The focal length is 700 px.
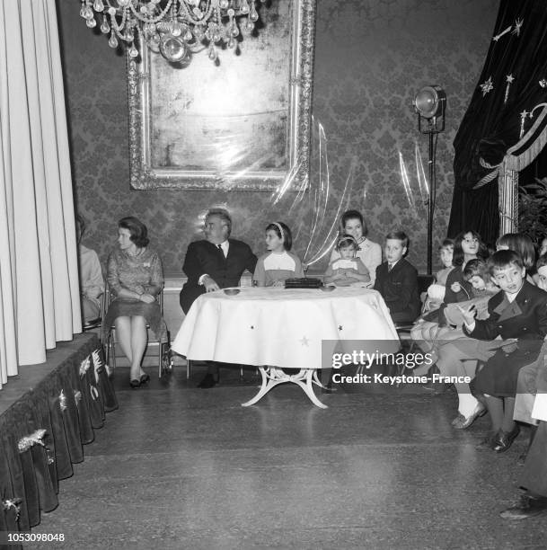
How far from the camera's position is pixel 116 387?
5465mm

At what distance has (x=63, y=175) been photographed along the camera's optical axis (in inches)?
171

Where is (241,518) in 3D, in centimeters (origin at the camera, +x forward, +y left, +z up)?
(297, 14, -103)

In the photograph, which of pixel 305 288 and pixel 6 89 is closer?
pixel 6 89

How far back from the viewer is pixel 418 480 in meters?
3.37

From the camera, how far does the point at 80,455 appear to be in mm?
3531

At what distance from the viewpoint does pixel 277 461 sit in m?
3.68

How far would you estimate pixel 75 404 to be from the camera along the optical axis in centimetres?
360

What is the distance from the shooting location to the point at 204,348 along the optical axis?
15.1 ft

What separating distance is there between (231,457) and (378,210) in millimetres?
3747

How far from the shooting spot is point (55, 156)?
4.08 metres

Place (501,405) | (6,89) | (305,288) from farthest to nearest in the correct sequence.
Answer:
1. (305,288)
2. (501,405)
3. (6,89)

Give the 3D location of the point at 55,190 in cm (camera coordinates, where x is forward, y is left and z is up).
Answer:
(410, 128, 49)

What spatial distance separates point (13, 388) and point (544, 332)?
264cm

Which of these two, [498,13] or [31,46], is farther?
[498,13]

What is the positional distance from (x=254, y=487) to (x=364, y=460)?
0.66m

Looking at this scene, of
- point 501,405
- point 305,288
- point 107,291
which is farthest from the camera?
point 107,291

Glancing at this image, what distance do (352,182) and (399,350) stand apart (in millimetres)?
2445

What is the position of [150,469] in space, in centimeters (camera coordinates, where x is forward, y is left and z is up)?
(357, 63, -99)

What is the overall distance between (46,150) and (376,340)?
234cm

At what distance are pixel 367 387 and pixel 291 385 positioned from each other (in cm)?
58

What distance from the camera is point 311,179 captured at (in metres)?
6.76

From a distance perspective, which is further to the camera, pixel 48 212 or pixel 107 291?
pixel 107 291
